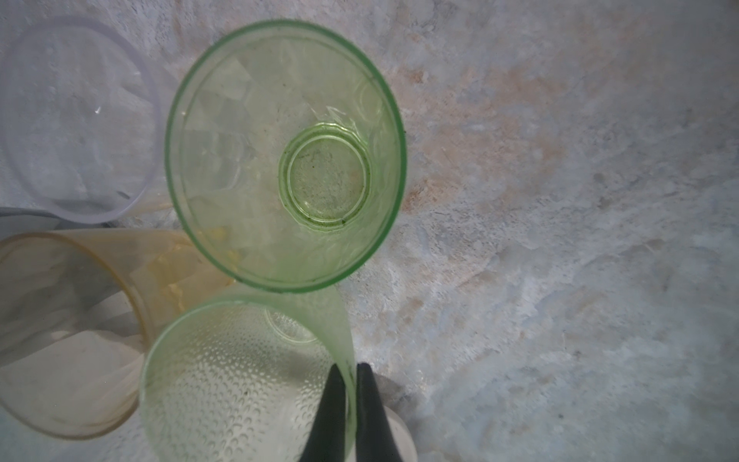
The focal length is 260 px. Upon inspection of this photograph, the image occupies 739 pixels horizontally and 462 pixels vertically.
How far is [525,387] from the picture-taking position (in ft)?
0.517

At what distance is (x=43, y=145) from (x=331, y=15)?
20.2cm

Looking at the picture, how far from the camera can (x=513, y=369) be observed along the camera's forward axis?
157 millimetres

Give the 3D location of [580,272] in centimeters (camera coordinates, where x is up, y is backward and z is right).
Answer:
(-2.2, -14.6, 13.0)

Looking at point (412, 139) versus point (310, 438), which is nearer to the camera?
point (310, 438)

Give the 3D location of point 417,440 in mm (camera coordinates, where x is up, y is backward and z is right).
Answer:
(-128, -169, 44)

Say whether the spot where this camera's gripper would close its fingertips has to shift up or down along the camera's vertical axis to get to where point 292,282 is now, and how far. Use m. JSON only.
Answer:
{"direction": "up", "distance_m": 0.035}

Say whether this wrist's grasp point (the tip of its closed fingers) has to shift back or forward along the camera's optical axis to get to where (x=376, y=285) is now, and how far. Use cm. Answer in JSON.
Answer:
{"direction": "forward", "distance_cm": 6.5}

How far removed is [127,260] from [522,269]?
0.188m

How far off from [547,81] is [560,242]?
0.082 m

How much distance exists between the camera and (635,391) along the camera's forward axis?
5.95 inches

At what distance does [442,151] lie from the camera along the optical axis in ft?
0.479

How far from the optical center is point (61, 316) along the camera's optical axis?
119mm

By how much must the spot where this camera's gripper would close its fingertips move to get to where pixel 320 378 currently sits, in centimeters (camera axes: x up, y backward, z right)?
(-1.8, -3.3, -1.4)

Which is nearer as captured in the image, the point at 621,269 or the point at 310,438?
the point at 310,438

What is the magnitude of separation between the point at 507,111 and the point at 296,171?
12.1cm

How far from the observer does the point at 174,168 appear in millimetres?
80

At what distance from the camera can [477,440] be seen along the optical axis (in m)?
0.165

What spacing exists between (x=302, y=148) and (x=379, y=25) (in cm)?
7.5

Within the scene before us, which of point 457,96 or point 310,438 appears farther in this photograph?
point 457,96

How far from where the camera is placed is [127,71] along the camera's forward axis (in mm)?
158

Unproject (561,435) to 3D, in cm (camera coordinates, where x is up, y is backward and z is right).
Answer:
(-11.8, -15.9, 13.0)

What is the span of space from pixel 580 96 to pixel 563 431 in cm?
18.3

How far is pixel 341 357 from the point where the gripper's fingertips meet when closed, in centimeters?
1.7

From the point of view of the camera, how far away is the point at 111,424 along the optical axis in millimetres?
93
